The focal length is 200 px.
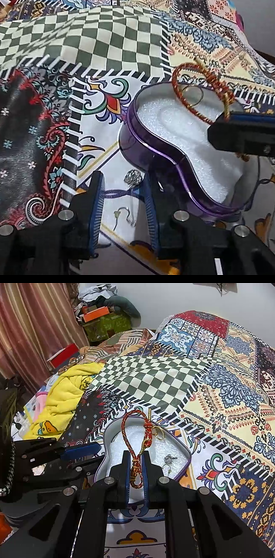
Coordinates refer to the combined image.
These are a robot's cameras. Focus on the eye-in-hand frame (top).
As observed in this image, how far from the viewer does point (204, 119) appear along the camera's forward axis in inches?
5.33

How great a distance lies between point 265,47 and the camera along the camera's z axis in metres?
1.676

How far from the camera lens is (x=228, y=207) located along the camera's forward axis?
10.2cm

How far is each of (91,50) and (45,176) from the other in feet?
0.384

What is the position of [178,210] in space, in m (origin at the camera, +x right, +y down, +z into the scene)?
(0.019, 0.035, 0.089)

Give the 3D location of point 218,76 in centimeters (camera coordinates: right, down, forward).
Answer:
(9.1, -6.7, 20.5)

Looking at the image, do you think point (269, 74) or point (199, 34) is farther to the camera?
point (269, 74)

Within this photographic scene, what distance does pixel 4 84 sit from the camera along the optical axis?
5.42 inches

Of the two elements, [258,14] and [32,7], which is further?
[258,14]

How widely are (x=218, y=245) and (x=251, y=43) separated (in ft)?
7.109

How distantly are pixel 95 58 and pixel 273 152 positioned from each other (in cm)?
15.9

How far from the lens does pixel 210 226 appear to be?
0.075 m

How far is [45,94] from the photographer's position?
5.71 inches

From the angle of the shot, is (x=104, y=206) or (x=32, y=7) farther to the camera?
(x=32, y=7)

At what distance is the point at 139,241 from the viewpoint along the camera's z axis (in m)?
0.109

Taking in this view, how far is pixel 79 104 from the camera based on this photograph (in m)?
0.149

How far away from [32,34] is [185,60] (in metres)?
0.185

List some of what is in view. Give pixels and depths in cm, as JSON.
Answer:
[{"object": "patchwork bedspread", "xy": [72, 44], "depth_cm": 15.6}]
